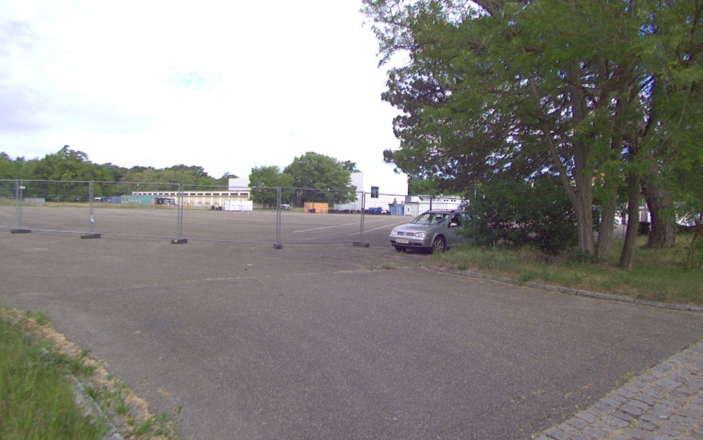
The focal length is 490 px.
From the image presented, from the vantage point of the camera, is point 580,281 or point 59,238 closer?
point 580,281

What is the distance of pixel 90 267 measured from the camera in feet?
32.7

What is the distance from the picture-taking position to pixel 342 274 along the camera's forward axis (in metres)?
10.8

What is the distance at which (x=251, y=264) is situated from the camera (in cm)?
1176

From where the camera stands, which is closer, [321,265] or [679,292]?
[679,292]

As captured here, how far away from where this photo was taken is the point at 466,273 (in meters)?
11.8

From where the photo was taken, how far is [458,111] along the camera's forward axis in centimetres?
1367

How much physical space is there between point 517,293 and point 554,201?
4.97 m

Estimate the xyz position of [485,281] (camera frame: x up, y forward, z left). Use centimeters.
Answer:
(-125, 1058, -283)

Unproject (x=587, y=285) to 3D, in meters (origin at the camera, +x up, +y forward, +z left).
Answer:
(-1.24, 9.99, -4.66)

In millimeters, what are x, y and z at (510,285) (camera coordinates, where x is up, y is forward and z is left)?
(-1295, 10299, -3272)

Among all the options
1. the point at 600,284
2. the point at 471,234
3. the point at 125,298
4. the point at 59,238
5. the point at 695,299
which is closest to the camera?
the point at 125,298

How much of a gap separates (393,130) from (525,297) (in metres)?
15.6

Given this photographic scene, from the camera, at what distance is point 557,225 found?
534 inches

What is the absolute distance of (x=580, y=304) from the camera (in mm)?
8471

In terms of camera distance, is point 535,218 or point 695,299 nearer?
point 695,299

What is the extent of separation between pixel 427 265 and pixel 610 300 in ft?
16.4

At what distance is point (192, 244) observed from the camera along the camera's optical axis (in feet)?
51.8

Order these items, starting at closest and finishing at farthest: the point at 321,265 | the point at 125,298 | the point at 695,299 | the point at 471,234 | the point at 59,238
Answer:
1. the point at 125,298
2. the point at 695,299
3. the point at 321,265
4. the point at 471,234
5. the point at 59,238

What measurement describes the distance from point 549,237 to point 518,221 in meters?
0.95

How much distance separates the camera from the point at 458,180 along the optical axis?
65.6 feet

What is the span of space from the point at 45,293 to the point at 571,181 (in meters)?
13.0

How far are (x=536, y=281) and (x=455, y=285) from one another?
2055 mm
